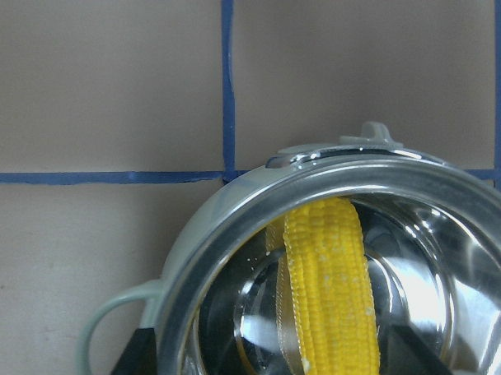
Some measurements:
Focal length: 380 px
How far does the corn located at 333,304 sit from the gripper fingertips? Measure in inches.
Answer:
4.6
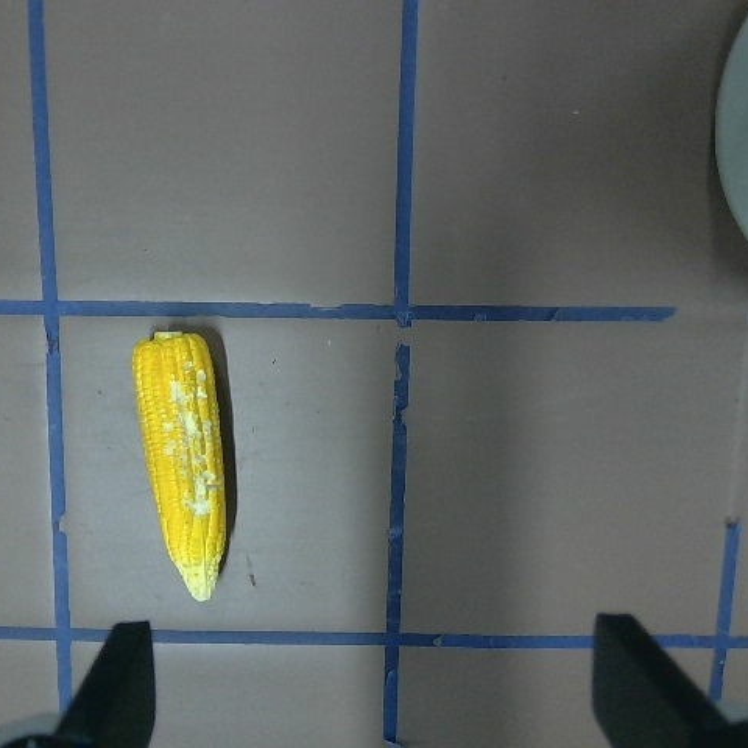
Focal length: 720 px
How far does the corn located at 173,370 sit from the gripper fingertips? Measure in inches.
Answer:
12.8
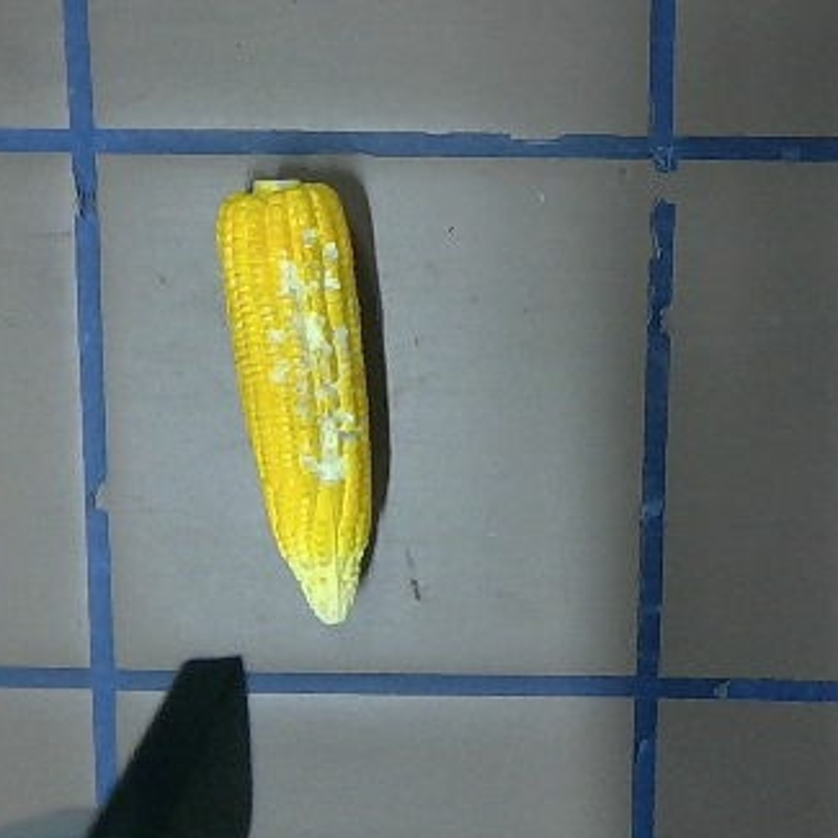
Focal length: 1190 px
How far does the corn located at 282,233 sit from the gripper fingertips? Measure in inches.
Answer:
12.9
